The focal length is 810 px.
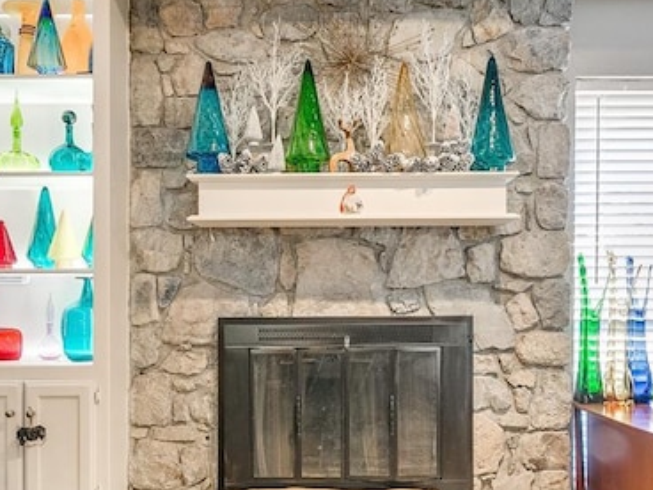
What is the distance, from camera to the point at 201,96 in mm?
3092

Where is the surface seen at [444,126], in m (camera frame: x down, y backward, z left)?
(-0.44, -3.06, -0.44)

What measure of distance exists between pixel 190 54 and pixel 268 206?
27.9 inches

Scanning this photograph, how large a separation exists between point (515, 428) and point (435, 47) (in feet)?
4.93

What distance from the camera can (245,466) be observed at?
120 inches

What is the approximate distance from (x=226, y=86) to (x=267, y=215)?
0.57 meters

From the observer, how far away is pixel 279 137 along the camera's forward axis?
3124 millimetres

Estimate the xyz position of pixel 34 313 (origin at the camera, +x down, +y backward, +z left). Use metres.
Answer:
(0.27, -3.14, 1.12)

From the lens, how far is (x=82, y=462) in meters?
2.84

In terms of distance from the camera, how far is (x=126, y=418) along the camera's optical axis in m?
3.08

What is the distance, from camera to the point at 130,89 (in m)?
3.19

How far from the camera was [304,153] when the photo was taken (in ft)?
9.95

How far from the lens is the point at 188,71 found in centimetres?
320

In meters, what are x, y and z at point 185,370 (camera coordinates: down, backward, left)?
(0.48, -3.11, 0.54)

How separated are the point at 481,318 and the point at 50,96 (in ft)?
6.10

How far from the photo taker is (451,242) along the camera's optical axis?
3131 millimetres

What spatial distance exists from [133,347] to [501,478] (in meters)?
1.51

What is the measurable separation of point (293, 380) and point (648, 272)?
151cm
